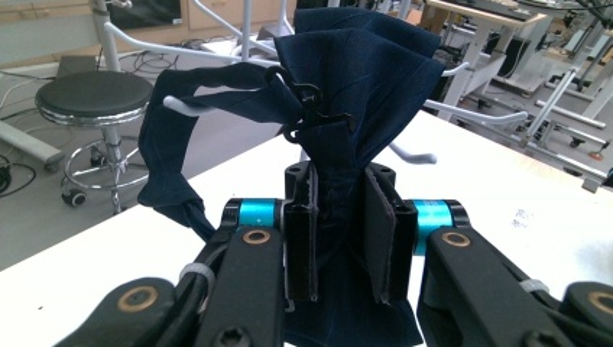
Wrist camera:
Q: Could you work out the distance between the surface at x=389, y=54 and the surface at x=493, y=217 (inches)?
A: Just about 16.2 in.
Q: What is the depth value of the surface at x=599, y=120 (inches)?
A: Depth: 94.3 in.
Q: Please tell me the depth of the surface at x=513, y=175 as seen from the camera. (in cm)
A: I'd say 51.0 cm.
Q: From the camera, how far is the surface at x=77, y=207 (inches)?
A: Roughly 44.4 in from the viewpoint.
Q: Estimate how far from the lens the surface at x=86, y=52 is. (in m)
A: I'd say 1.941 m.
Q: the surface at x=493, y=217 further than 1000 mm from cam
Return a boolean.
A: false
